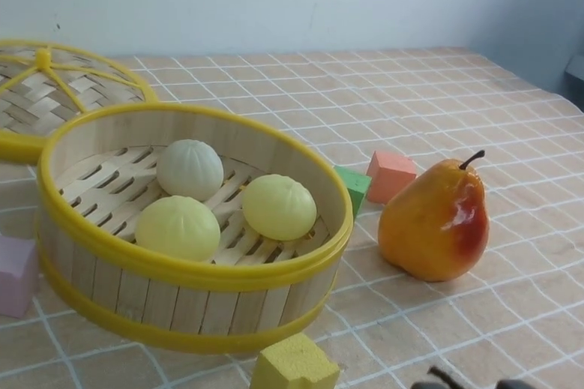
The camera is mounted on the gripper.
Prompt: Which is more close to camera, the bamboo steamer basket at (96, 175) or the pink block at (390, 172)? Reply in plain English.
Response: That would be the bamboo steamer basket.

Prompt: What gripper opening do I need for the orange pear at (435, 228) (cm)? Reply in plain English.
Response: roughly 8.0 cm

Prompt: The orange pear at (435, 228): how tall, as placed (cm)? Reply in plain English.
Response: It stands 9.5 cm high.

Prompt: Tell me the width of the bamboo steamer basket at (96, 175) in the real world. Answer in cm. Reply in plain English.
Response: 19.4 cm or so.

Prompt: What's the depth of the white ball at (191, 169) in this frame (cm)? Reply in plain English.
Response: Roughly 49.0 cm from the viewpoint.

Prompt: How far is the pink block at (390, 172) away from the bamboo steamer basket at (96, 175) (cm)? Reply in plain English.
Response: I get 26.8 cm.

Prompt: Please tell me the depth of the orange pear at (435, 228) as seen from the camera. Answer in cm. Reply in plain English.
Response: Close to 50.1 cm.

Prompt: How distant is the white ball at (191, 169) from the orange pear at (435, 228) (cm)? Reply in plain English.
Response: About 18.6 cm, straight-line.

